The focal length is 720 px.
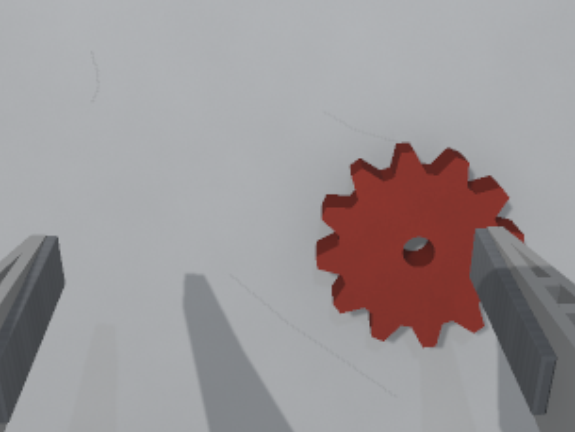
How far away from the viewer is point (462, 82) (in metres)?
0.187

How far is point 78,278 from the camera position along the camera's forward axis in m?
0.209

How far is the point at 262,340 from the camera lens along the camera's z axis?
0.211m

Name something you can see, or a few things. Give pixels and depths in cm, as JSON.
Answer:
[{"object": "gear", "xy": [400, 216], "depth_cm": 18.5}]

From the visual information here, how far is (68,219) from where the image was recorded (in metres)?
0.204

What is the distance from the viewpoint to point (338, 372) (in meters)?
0.213

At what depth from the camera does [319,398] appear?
21.6cm

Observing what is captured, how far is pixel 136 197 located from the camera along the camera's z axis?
201 mm
